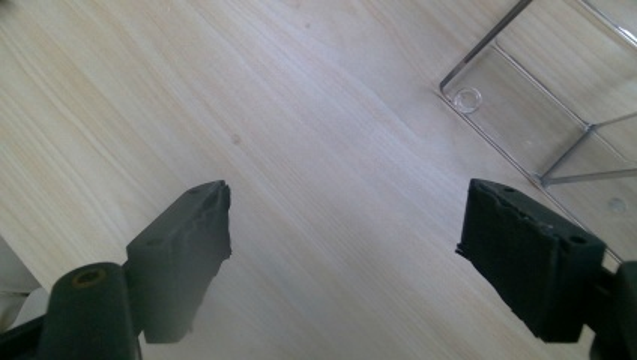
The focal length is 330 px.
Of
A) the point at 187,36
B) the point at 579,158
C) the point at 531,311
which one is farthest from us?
the point at 187,36

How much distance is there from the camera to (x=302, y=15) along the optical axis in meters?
0.207

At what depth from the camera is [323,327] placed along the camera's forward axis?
0.192m

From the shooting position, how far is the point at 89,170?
8.21 inches

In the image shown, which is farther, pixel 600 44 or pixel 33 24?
pixel 33 24

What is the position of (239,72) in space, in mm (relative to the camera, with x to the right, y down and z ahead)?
(-50, -68, 207)

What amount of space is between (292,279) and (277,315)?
23 mm

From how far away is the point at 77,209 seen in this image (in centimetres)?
20.7

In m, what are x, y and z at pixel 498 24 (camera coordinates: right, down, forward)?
(0.110, -0.095, 0.198)

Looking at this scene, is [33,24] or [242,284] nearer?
[242,284]

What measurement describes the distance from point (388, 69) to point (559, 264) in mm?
160

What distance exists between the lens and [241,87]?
0.676 feet

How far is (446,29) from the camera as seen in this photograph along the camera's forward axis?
0.200 meters

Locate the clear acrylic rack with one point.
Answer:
[528, 122]

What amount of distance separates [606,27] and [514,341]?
193mm

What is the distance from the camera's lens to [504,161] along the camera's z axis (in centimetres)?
19.2

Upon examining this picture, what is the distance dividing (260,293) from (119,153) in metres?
0.127

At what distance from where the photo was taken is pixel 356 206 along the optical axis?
0.196m
